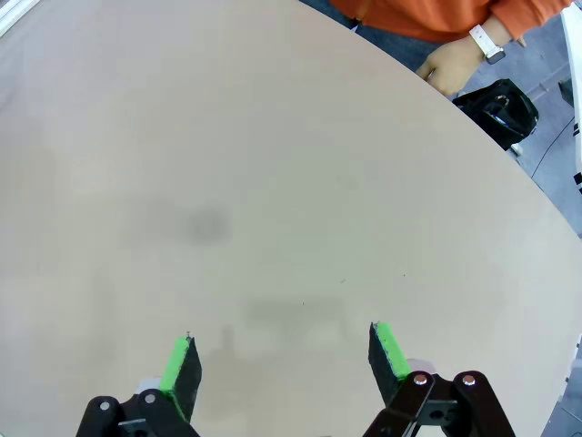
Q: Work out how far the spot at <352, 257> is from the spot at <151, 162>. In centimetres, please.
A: approximately 19.1 cm
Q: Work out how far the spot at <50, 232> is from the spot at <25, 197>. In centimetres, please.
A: approximately 5.9 cm
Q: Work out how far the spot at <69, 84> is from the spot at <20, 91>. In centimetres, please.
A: approximately 9.5 cm
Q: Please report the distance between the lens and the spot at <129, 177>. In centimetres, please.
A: approximately 27.3 cm
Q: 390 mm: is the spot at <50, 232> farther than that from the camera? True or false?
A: false
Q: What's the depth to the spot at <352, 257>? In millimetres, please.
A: approximately 259 mm
